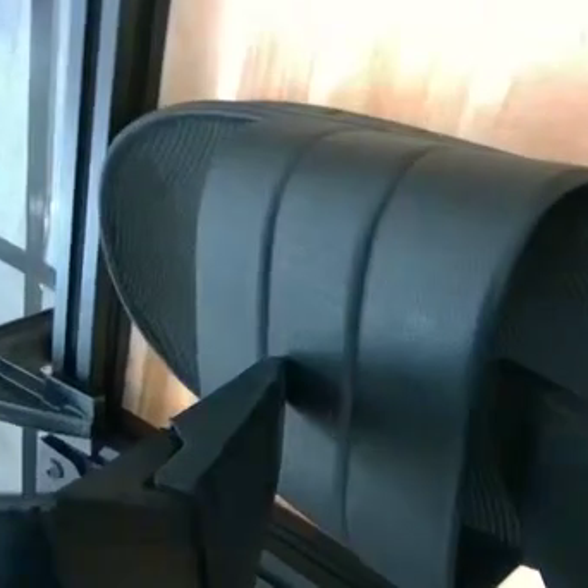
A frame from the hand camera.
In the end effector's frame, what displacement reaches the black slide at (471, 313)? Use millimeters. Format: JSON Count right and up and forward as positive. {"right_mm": 11, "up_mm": 21, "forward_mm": -15}
